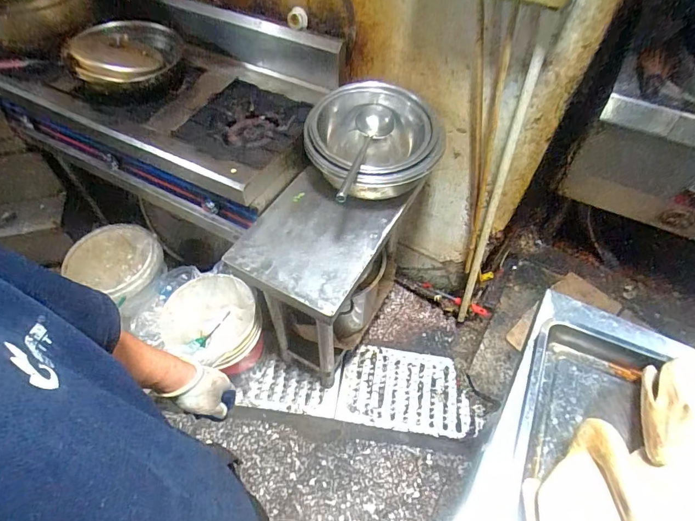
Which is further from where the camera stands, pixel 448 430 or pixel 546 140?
pixel 448 430

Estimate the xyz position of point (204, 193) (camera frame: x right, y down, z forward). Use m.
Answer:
(-0.381, -0.178, 1.101)

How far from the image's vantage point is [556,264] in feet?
5.987

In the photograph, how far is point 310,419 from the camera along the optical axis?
1411mm

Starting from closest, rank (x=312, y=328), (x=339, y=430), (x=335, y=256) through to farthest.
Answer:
(x=335, y=256) → (x=312, y=328) → (x=339, y=430)

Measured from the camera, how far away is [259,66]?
1343 millimetres

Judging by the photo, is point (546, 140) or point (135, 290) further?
point (135, 290)

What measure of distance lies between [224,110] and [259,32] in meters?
0.254

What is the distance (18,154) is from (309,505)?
167.2cm

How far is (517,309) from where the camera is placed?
5.750 ft

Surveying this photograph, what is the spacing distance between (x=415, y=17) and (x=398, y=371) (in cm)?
113.2

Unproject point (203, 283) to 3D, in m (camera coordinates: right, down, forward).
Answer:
(-0.470, 0.077, 1.350)

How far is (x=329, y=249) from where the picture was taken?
1011 millimetres

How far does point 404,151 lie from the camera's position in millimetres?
1136

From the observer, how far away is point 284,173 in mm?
1111

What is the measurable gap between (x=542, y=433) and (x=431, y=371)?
0.893m

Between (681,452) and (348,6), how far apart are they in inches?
47.73

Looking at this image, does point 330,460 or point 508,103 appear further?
point 330,460

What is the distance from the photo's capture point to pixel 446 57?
3.561ft

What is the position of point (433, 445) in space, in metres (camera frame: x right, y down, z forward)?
(0.281, 0.610, 1.366)

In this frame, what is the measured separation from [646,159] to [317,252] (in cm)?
118.1

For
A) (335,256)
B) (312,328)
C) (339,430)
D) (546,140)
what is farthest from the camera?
(339,430)

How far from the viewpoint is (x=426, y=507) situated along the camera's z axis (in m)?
1.251
